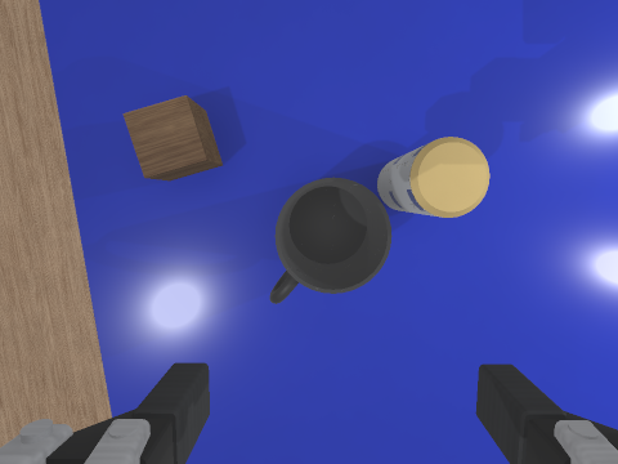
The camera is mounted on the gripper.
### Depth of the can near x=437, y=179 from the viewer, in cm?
23.2 centimetres

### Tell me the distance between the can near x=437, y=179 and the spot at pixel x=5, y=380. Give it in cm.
131.9 centimetres

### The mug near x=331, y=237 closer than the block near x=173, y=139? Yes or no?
no

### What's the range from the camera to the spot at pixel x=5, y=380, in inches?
41.4 inches

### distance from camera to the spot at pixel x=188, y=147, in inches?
12.2 inches

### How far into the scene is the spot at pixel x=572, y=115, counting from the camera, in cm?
35.5 centimetres

